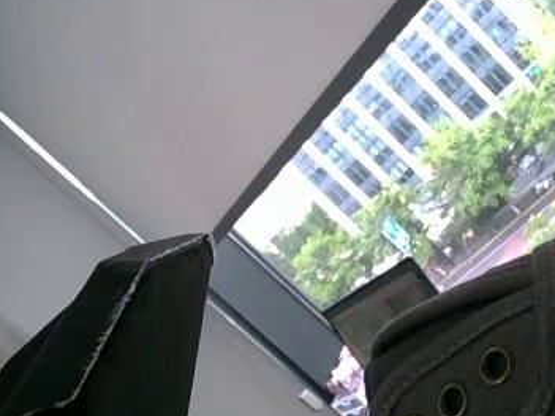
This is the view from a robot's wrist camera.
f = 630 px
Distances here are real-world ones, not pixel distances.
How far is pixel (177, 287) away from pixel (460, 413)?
The distance is about 61 mm.

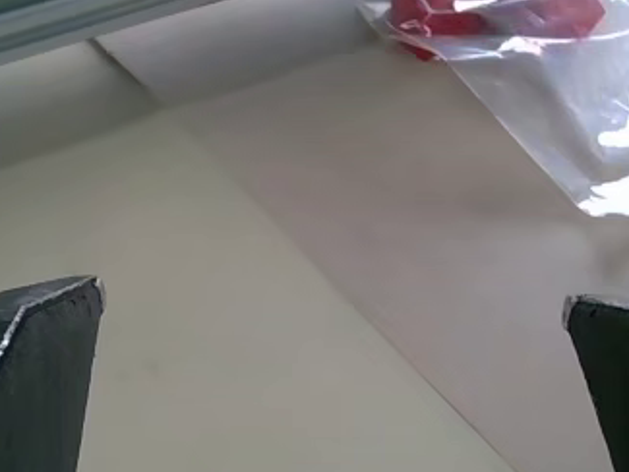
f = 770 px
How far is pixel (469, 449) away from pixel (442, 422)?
The distance is about 12 mm.

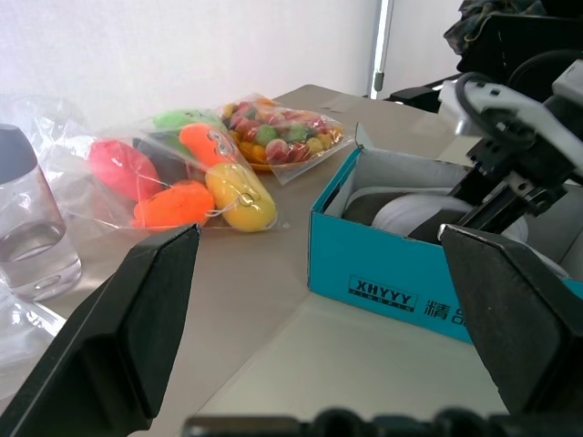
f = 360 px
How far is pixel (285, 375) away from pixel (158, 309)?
The distance is about 205 mm.

